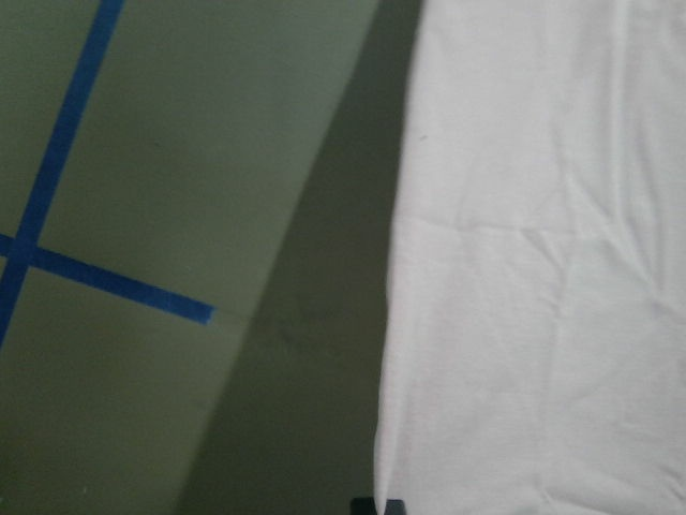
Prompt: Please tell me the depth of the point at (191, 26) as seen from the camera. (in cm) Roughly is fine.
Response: 23 cm

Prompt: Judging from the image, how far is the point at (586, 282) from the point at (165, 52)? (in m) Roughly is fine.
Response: 0.23 m

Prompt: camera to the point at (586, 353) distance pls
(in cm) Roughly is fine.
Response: 25 cm

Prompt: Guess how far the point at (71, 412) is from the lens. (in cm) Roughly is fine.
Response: 24 cm

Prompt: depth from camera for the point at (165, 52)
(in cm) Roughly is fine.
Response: 23 cm

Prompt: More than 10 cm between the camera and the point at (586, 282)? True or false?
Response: true

